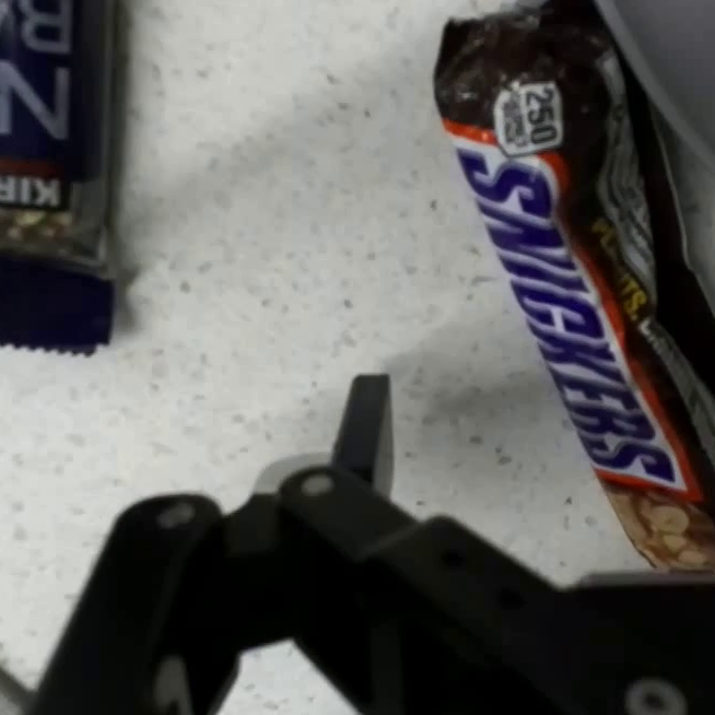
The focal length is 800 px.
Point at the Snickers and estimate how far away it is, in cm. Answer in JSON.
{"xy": [566, 305], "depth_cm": 14.4}
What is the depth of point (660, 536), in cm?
16.8
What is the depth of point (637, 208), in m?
0.153
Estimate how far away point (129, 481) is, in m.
0.178
